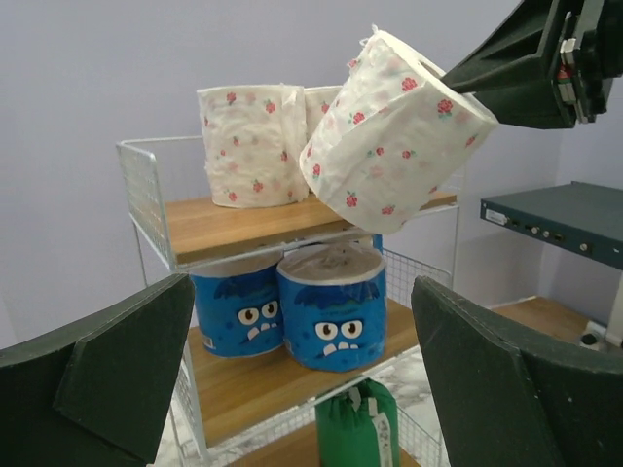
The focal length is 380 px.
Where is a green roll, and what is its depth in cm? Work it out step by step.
Location: (355, 420)
Edge pixels: (317, 425), (398, 422)
Apparent size = √((398 - 317)² + (425 - 422)²) = 81 px
Physical size ≈ 10.5 cm
Depth = focal length × physical size / apparent size = 380 × 10.5 / 81 = 49.3 cm
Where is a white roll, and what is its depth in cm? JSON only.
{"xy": [396, 131], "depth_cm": 25.1}
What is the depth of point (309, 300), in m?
0.363
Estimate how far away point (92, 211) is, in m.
0.657
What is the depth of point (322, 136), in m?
0.289
